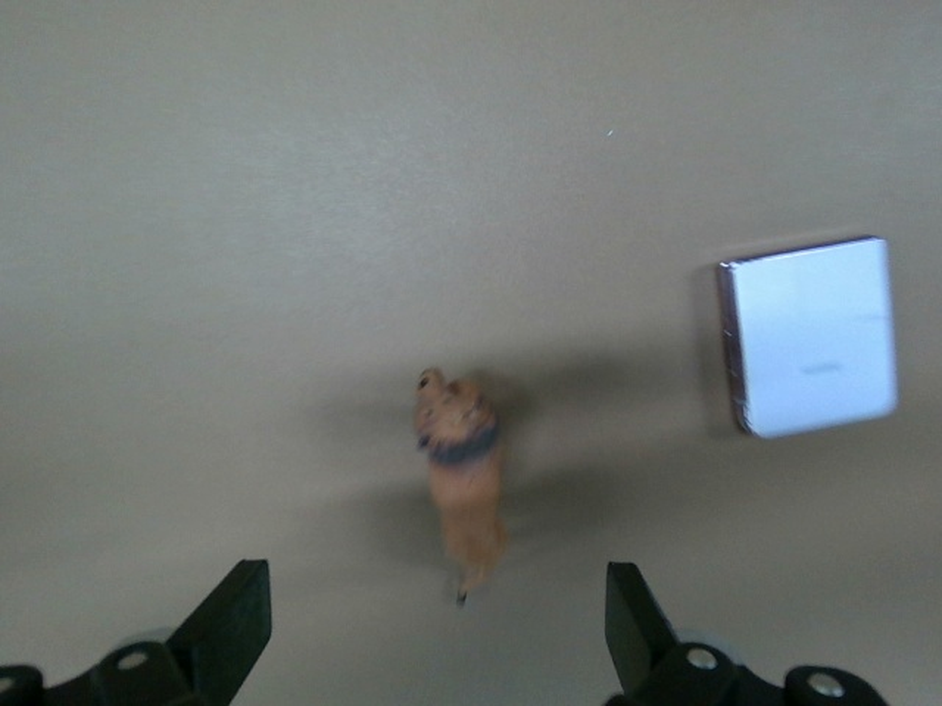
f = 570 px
How far from the camera would you say the object located at (464, 480) is? Report lengths in cm. Just the number.
Answer: 22.7
Let's figure out how wide the object located at (464, 480) is. Report lengths in cm. Just the number.
Answer: 3.0
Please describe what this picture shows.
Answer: A small orange-brown animal figurine with a dark band around its neck and a pale, flat-topped object rest on a plain beige-grey surface, with two black gripper fingers visible at the bottom.
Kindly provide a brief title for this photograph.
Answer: Animal Figurine Before a Robotic Gripper
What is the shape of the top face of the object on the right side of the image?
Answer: It is roughly square with rounded corners.
